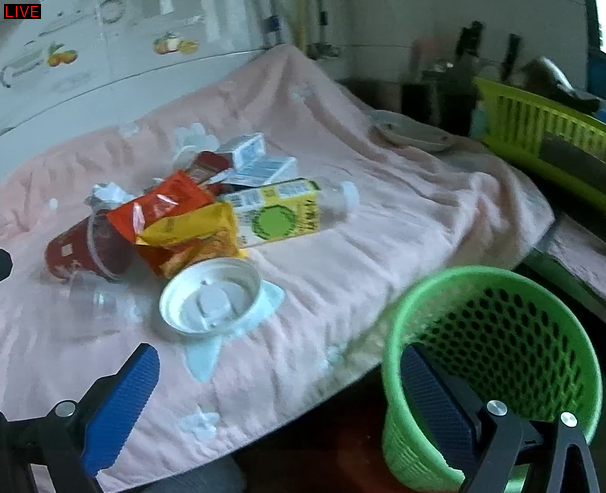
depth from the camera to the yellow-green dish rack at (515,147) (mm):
455
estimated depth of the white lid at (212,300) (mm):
267
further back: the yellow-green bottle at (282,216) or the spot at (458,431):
yellow-green bottle at (282,216)
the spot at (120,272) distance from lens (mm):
295
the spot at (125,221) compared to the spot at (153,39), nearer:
spot at (125,221)
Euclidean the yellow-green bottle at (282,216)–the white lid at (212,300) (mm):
119
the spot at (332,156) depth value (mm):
541
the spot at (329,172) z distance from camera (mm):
488
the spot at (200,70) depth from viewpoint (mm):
557
